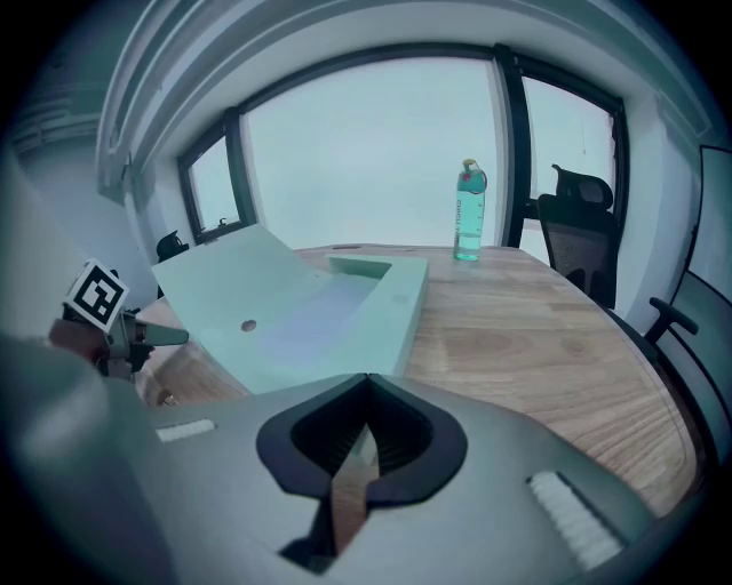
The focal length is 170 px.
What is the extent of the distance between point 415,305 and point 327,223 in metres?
0.969

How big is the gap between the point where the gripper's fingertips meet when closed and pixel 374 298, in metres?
0.102

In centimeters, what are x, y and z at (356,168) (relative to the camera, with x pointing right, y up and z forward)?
(-6.7, 64.0, 81.4)

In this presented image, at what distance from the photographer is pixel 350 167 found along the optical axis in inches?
32.16

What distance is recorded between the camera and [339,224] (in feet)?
3.261

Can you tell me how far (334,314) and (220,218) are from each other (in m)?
1.669

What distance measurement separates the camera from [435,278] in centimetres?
37.3

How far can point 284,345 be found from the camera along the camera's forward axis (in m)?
0.209

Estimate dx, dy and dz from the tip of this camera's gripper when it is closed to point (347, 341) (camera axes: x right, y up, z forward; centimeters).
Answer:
(-1.2, 0.5, 4.2)

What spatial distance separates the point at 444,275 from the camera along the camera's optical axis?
0.382 meters

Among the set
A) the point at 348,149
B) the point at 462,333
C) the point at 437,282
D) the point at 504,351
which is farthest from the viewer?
the point at 348,149

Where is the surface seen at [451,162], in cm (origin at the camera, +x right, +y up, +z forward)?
(40.5, 61.6, 69.1)

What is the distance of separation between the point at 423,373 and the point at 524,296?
0.905ft

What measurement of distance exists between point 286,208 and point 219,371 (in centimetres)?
111.7

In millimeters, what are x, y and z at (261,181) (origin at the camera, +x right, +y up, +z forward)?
(-741, 738, 963)

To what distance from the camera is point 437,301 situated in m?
0.295

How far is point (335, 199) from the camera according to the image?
3.029 ft

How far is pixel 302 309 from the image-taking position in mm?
285

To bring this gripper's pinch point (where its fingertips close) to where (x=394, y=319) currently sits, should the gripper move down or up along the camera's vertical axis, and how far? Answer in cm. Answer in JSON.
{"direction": "up", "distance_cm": 2.2}

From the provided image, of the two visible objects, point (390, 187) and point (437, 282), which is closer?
point (437, 282)

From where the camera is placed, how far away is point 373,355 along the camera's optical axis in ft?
0.448

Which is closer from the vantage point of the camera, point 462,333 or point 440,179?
point 462,333

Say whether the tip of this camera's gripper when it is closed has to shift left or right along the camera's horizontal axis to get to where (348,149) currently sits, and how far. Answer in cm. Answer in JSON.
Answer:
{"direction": "left", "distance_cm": 10.3}

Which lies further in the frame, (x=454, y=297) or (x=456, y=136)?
(x=456, y=136)

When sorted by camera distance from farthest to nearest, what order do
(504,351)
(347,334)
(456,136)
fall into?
(456,136) > (504,351) > (347,334)

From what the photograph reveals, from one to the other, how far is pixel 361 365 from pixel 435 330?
14.1cm

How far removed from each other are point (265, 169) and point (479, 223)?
1.273 m
